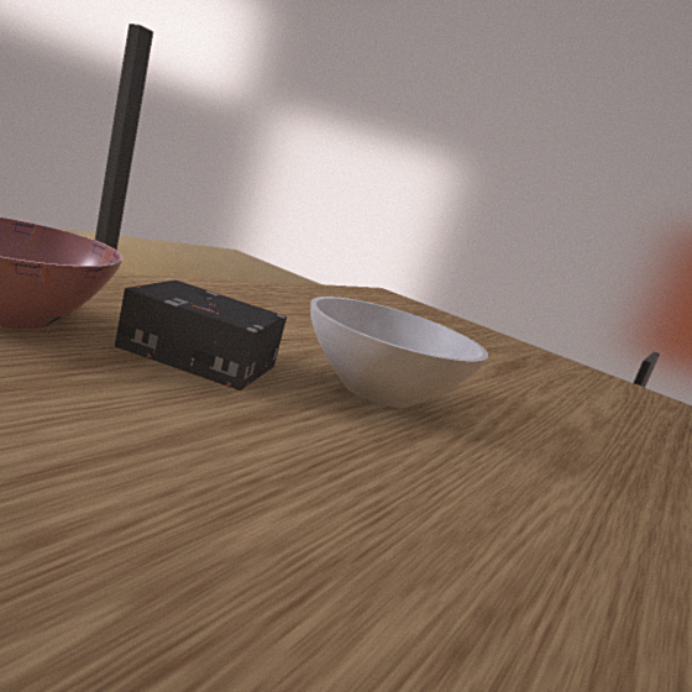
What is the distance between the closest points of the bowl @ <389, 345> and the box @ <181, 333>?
about 0.02 m
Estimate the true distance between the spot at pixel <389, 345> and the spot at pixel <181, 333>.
about 0.14 m
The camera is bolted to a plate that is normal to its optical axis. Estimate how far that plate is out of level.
about 75 degrees
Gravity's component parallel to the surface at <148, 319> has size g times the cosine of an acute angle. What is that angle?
about 0 degrees
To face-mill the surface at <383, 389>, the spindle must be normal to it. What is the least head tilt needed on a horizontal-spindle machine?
about 44 degrees
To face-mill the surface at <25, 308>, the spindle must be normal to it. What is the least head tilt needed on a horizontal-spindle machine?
about 38 degrees
